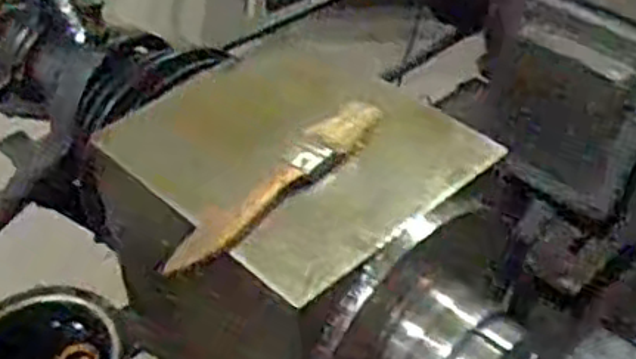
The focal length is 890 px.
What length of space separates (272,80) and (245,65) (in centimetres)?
2.3

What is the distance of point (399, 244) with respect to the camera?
0.43 metres

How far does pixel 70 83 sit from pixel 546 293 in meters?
0.38

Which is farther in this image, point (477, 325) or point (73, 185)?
point (73, 185)

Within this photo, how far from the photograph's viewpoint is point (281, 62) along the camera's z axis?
0.60 metres

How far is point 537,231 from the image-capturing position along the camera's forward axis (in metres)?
0.67

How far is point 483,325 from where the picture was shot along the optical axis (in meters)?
0.45

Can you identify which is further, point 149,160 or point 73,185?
point 73,185

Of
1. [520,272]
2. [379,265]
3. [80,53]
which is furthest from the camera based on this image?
[520,272]

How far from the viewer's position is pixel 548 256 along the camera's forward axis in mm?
675

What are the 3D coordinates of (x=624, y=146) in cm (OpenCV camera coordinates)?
(21.4, -2.3, 63.5)

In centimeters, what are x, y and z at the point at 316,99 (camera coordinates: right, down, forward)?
(-0.1, -5.5, 61.4)

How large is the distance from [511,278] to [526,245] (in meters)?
0.03

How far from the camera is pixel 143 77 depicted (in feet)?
2.06

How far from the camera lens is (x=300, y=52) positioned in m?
0.61

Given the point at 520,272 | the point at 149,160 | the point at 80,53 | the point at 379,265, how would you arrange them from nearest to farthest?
the point at 379,265 → the point at 149,160 → the point at 80,53 → the point at 520,272

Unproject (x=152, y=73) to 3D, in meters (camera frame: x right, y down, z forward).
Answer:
(-0.118, -0.076, 0.632)

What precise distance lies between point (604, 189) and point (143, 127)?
33.5 cm

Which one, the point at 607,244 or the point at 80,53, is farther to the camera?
the point at 607,244

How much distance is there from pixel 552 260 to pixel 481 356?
0.852ft

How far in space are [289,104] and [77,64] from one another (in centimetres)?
14.5

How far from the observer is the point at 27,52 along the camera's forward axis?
0.68 m

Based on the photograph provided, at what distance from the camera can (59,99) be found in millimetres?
589
